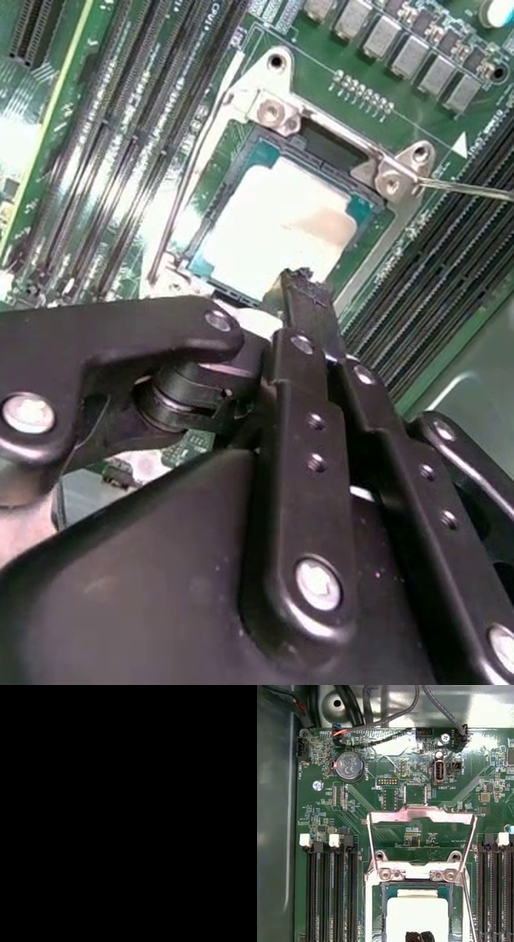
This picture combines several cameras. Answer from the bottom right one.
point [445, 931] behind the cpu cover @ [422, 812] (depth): 4.4 cm
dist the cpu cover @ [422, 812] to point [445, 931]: 9.6 cm
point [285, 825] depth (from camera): 20.9 cm
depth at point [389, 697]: 23.6 cm
